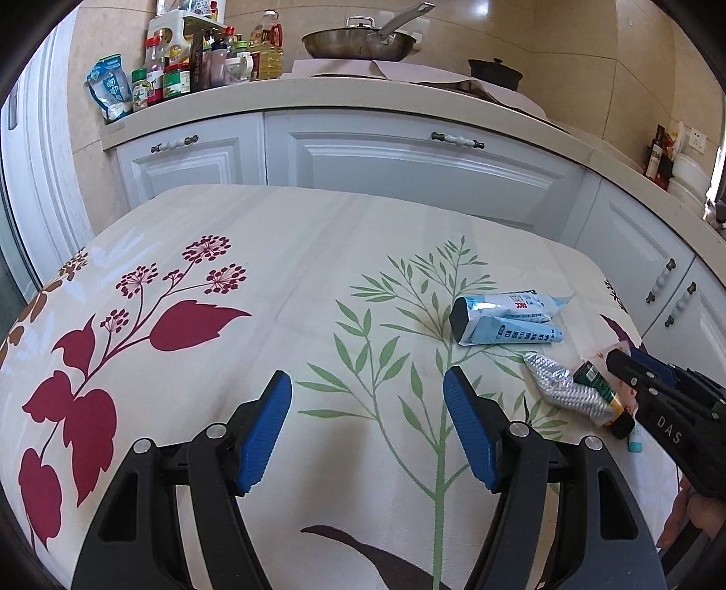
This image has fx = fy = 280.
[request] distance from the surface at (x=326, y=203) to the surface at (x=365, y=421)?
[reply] The surface at (x=365, y=421) lies at a distance from the surface at (x=326, y=203) of about 285 mm.
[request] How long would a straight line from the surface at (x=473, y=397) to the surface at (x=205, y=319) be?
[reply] The surface at (x=473, y=397) and the surface at (x=205, y=319) sit about 186 mm from each other.
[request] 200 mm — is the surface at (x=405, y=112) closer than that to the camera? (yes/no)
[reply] No
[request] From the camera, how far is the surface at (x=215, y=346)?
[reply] The depth of the surface at (x=215, y=346) is 167 mm.
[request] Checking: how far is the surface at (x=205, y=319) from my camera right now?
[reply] The camera sees the surface at (x=205, y=319) at a depth of 184 mm.
